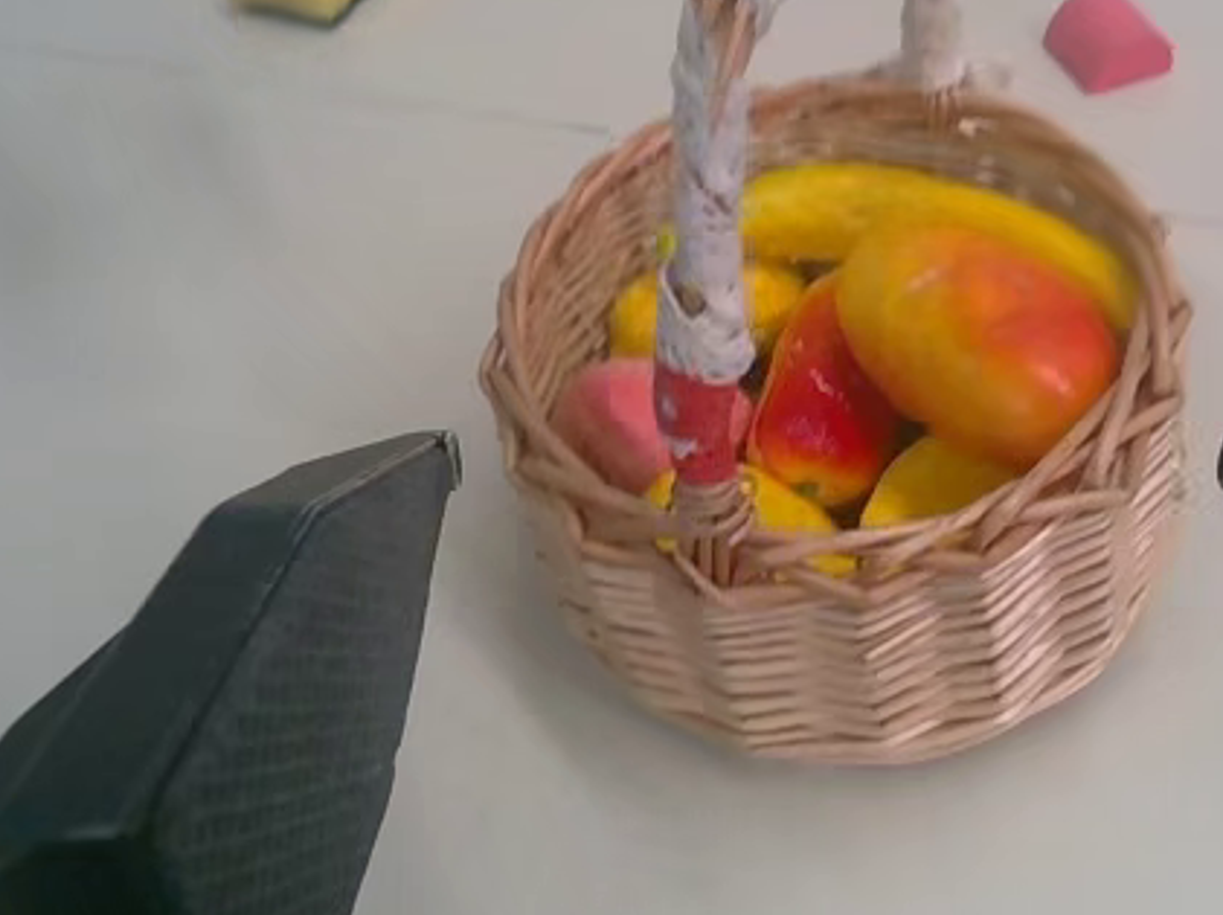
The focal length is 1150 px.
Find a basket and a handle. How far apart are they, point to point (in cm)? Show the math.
Basket: pixel (980, 614), depth: about 24.7 cm
Handle: pixel (701, 358), depth: about 20.5 cm
Gap in the image plane: about 7.9 cm
Depth gap = 24.7 - 20.5 = 4.2 cm
Distance = sqrt(gap in the image plane^2 + depth gap^2) = sqrt(7.9^2 + 4.2^2) = 8.9 cm
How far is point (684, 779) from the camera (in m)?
0.30
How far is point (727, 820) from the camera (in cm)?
29.4
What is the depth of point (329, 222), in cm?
45.3
